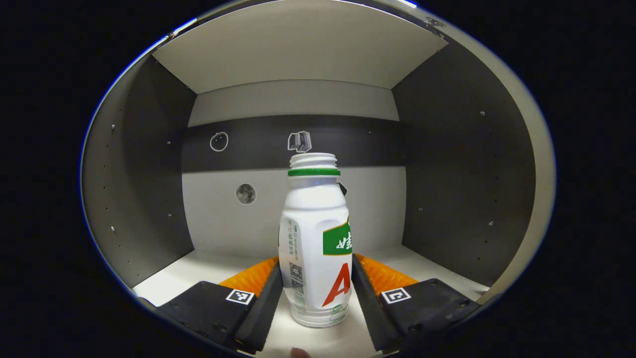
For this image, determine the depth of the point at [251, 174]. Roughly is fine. 11 in.
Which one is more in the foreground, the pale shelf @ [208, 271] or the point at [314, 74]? The pale shelf @ [208, 271].
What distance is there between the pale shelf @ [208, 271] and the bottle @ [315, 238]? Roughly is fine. 11 in.
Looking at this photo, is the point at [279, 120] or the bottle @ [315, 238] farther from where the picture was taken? The point at [279, 120].
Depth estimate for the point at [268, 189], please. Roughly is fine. 11 in.
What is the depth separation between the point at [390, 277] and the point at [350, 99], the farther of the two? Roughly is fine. 9 in.
